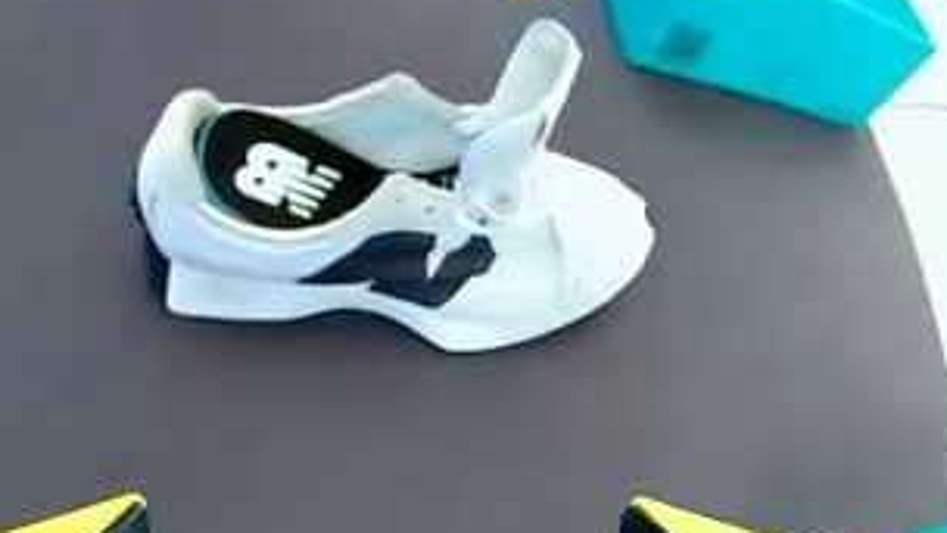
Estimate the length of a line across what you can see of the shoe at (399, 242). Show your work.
True span ≈ 13.7 cm
Edges: (368, 86), (418, 337)
Span in the image = √((418 - 368)² + (337 - 86)²) = 256 px
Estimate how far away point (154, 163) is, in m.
0.28
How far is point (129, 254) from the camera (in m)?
0.36
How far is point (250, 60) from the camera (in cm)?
43.5
